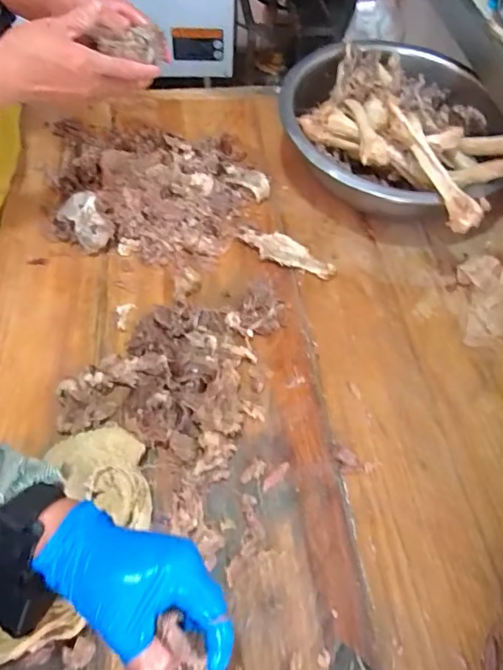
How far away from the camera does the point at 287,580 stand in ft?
1.66

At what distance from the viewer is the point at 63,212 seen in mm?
663

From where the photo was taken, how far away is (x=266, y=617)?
1.619 ft

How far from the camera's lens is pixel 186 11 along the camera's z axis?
4.072ft

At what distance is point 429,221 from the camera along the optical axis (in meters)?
0.70

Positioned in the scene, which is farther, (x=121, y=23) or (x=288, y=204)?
(x=288, y=204)

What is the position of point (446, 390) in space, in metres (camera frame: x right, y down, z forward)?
(0.242, 0.060, 0.598)

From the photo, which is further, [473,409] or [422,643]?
[473,409]

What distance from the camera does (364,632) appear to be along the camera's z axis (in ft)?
1.60

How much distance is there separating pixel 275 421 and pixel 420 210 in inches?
14.94

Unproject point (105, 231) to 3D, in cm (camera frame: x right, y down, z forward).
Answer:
(-19.0, -14.7, 66.6)

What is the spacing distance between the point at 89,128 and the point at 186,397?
497 millimetres

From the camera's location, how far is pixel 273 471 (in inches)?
21.68

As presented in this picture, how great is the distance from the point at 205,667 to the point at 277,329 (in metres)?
0.36

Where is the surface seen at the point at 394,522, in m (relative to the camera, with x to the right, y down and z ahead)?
(0.155, 0.189, 0.536)

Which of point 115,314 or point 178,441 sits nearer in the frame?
point 178,441

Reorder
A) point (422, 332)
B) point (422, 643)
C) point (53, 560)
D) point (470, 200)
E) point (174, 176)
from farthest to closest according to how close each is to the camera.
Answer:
point (174, 176), point (422, 332), point (470, 200), point (422, 643), point (53, 560)

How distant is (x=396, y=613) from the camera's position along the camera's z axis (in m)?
0.50

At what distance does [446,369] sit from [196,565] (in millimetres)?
394

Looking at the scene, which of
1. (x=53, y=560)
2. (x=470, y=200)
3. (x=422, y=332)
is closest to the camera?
(x=53, y=560)

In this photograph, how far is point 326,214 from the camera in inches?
28.44

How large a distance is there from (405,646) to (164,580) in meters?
0.27

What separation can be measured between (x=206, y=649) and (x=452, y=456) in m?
0.34
